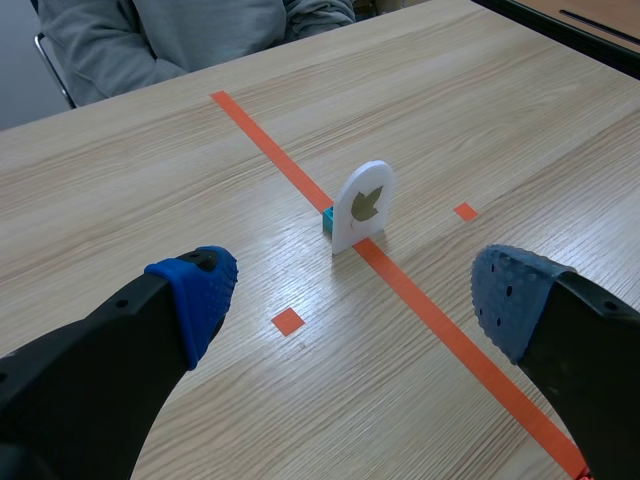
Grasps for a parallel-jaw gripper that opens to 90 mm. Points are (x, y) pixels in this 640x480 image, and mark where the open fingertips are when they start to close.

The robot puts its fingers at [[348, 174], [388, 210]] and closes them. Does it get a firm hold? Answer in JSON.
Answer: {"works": true}

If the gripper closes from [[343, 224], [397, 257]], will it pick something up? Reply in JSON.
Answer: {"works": false, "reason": "misses"}

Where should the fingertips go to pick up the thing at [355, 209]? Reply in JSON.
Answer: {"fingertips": [[324, 194], [407, 188]]}

